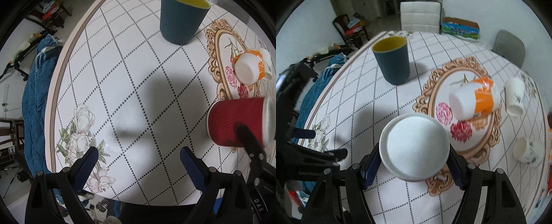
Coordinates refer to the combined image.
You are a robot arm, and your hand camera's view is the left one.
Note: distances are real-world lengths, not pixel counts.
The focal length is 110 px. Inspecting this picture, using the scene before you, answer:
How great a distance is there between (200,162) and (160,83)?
137 mm

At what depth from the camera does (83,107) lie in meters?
0.184

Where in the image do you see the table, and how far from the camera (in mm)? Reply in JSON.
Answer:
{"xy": [138, 68], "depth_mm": 173}

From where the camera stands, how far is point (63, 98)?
188mm

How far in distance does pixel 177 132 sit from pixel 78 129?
18.6 cm

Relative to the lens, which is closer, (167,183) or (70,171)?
(70,171)

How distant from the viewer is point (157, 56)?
17.0 cm

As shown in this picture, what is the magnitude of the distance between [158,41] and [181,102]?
0.425 ft

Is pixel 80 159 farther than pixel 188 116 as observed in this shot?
No

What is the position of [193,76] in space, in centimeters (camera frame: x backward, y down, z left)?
(-16.5, -7.5, -9.9)

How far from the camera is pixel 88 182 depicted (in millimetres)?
187

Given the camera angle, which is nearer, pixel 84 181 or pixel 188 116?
pixel 84 181

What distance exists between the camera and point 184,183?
17.1cm

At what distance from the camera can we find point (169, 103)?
0.171 meters

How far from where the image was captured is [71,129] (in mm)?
187

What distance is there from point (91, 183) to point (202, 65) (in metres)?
0.343

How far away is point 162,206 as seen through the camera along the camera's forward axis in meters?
0.180

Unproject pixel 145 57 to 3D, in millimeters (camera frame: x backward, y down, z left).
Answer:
(-171, -110, -13)
